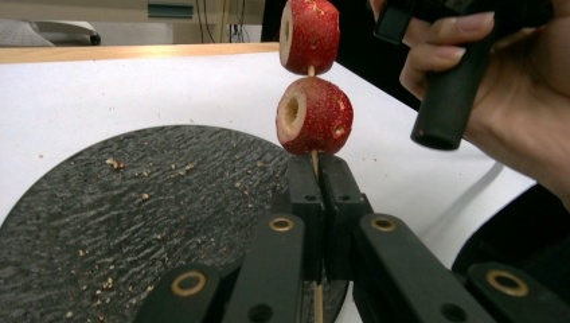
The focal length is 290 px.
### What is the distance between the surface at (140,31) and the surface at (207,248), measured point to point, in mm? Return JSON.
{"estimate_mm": 2039}

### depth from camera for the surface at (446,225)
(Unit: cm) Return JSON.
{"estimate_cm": 27.6}

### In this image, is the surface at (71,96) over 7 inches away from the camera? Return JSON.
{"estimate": true}

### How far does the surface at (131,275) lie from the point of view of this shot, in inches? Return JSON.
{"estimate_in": 6.5}

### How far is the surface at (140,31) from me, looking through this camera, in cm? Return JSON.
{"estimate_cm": 182.1}

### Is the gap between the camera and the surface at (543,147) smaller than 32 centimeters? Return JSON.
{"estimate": true}

